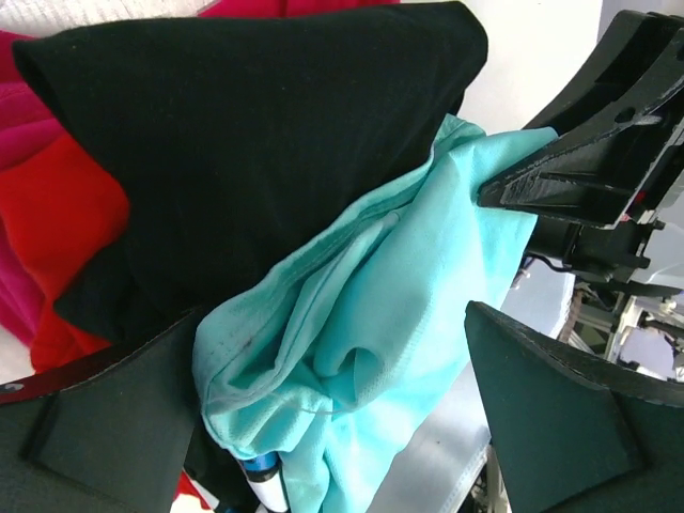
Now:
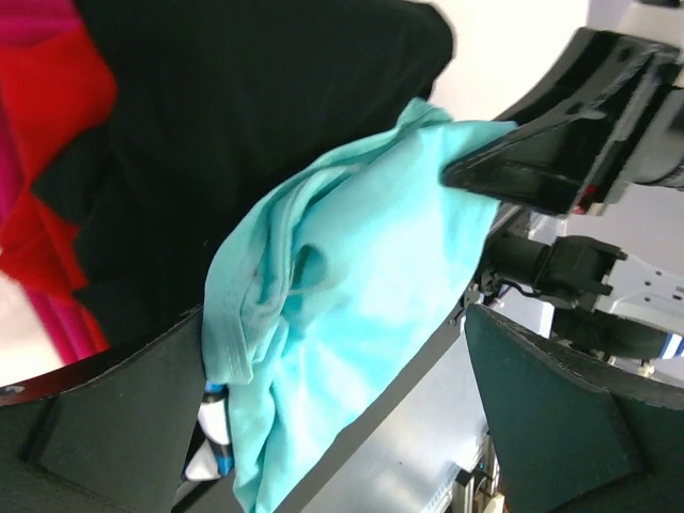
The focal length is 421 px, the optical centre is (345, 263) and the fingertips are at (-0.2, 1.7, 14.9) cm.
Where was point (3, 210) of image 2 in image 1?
[31, 328]
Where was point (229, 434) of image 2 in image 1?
[287, 502]
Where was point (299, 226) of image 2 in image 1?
[337, 308]
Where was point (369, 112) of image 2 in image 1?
[400, 151]
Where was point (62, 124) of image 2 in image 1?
[77, 249]
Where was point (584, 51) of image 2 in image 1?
[629, 42]
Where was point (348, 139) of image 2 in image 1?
[381, 182]
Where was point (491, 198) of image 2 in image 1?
[530, 213]
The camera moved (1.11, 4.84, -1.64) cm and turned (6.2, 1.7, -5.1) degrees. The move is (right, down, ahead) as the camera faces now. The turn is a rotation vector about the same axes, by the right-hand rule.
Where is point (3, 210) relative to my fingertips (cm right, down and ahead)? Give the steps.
Match in image 1: (31, 328)
Lens distortion: small
Corrected for the turn = (31, 328) rotated by (-6.2, -1.7, 5.1) degrees = (-2, 347)
Shift in y = 347 − 210 = 137 px
Pixels from centre = 347 − 263 = 84 px
Depth = (focal length × move down − pixels from centre × move ahead) / shift = (421 × 4.84 − 84 × (-1.64)) / 137 = (2037.64 − (-137.76)) / 137 = 2175.4 / 137 = 15.9 cm
Right of the camera ≈ -13.1 cm
Down from the camera ≈ -2.0 cm
Offset = (right, down, depth) − fingertips = (-13.1, -2.0, 15.9) − (-0.2, 1.7, 14.9) = (-12.9, -3.7, 1.0) cm
Would closing now pinch that exact spot? no
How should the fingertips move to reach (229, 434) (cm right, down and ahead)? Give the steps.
Match in image 1: (287, 502)
Lens distortion: small
Corrected for the turn = (287, 502) rotated by (-6.2, -1.7, 5.1) degrees = (245, 561)
Shift in y = 561 − 434 = 127 px
Pixels from centre = 561 − 263 = 298 px
Depth = (focal length × move down − pixels from centre × move ahead) / shift = (421 × 4.84 − 298 × (-1.64)) / 127 = (2037.64 − (-488.72)) / 127 = 2526.36 / 127 = 19.9 cm
Right of the camera = (x − centre x) × depth / focal length = (229 − 345) × 19.9 / 421 = -5.5 cm
Down from the camera = (y − centre y) × depth / focal length = (434 − 263) × 19.9 / 421 = 8.1 cm
Offset = (right, down, depth) − fingertips = (-5.5, 8.1, 19.9) − (-0.2, 1.7, 14.9) = (-5.3, 6.4, 5.0) cm
Would closing now pinch that exact spot? no
